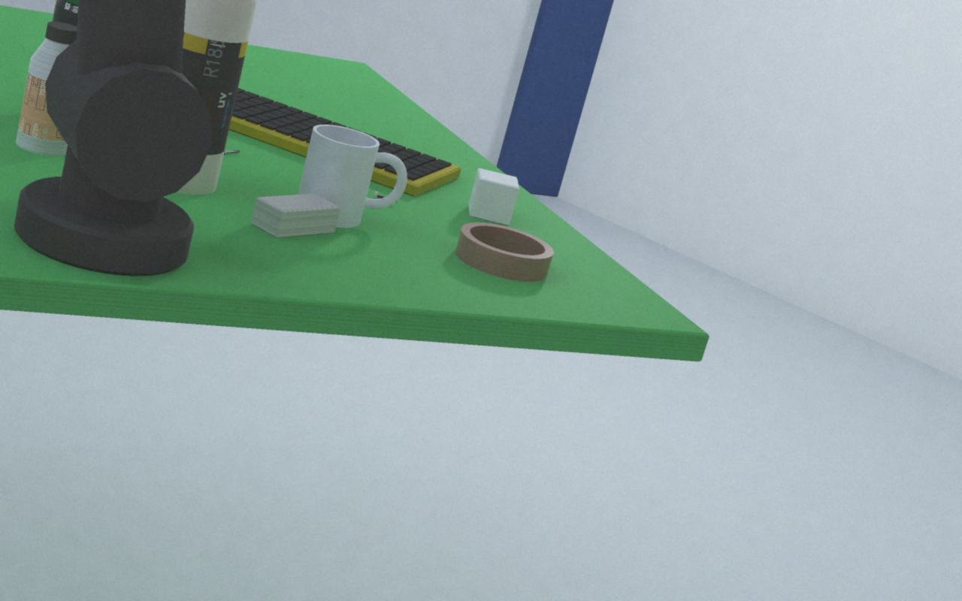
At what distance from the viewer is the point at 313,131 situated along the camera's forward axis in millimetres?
1630

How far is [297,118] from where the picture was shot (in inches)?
75.75

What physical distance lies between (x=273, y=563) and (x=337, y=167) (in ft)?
3.620

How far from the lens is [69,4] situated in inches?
65.83

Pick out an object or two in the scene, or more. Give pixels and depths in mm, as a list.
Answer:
- mug [347, 171]: 1621 mm

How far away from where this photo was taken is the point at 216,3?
1.555m

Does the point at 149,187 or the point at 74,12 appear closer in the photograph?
the point at 149,187

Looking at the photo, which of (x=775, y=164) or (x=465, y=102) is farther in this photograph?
(x=465, y=102)

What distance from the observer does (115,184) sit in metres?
1.348

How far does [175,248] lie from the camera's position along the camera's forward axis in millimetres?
1395

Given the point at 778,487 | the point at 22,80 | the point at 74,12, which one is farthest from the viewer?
the point at 778,487

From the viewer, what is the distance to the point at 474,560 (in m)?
2.751

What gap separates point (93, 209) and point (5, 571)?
1.137 m

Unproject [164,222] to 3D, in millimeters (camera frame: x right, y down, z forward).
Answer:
(-262, -64, 1411)

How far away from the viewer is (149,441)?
9.354ft

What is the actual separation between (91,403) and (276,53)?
0.907 m

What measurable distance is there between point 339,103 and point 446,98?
10.351 feet

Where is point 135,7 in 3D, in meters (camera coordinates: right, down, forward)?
(-0.266, -0.226, 1.318)
